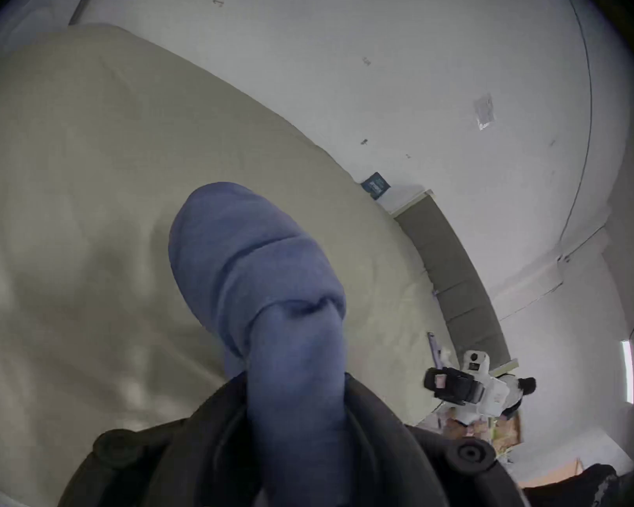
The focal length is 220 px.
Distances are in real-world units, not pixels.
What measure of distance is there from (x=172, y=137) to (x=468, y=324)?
131.1 cm

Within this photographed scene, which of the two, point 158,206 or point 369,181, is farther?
point 369,181

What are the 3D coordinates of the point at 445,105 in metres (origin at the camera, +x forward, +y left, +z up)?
(0.937, -0.728, 0.834)

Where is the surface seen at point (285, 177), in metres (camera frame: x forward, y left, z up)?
(0.512, 0.073, 0.183)

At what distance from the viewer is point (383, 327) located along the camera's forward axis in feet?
1.652

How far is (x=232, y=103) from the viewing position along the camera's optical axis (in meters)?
0.551

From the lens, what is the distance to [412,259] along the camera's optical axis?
1.122 m

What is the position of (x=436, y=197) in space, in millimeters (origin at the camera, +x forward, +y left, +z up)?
(1513, -903, 434)

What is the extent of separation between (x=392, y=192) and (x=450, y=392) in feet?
4.469

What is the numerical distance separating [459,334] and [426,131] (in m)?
1.114

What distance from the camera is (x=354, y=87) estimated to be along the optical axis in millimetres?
849

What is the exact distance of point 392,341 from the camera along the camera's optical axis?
0.507m

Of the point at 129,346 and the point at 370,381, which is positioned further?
the point at 370,381

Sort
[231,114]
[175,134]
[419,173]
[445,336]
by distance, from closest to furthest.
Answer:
[175,134], [231,114], [445,336], [419,173]

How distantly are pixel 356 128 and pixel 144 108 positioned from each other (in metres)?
1.004

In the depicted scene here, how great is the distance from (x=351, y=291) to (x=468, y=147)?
1427 mm

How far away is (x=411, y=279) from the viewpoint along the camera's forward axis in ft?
3.086

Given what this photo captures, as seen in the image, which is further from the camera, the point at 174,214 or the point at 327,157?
the point at 327,157

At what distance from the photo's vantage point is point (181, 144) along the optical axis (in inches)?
11.48

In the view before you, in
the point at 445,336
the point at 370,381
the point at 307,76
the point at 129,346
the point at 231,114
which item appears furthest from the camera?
the point at 445,336

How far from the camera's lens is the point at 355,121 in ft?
3.277

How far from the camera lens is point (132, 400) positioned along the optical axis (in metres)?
0.105

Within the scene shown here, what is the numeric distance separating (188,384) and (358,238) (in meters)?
0.593
